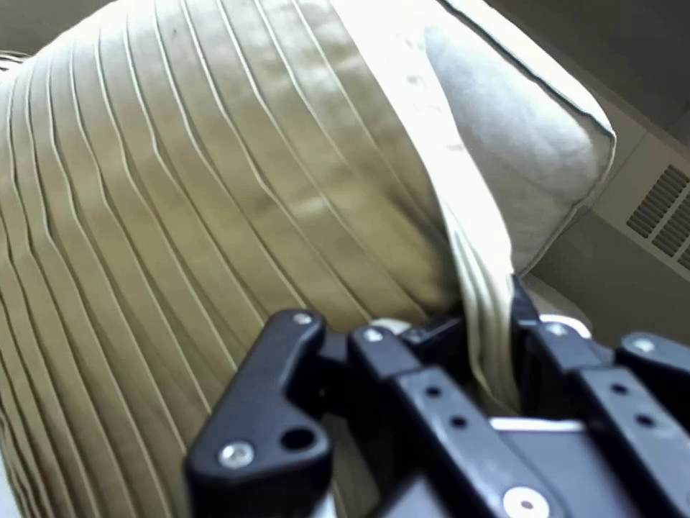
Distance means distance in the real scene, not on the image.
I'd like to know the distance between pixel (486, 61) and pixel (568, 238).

about 0.398m

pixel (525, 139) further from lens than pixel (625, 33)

no

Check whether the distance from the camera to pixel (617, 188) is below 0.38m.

no

